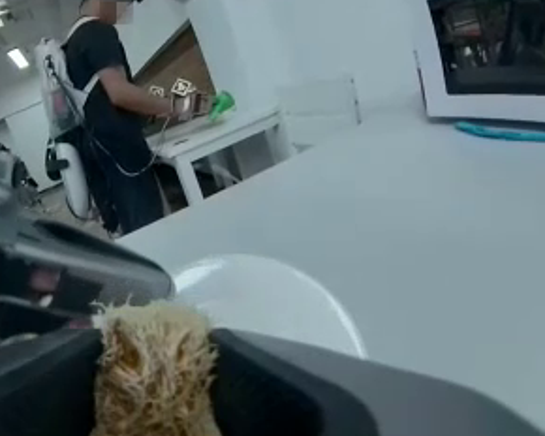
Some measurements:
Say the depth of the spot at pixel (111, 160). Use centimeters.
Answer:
About 101.0 cm from the camera.
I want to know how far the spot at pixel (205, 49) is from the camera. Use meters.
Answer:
Its depth is about 1.507 m.
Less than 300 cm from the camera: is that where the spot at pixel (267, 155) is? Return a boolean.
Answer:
true
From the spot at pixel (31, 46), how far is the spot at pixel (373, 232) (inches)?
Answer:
About 244.6 in.
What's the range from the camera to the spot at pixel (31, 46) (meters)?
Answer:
Around 3.343 m.
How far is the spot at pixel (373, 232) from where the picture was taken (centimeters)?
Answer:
Looks like 30.2 cm.
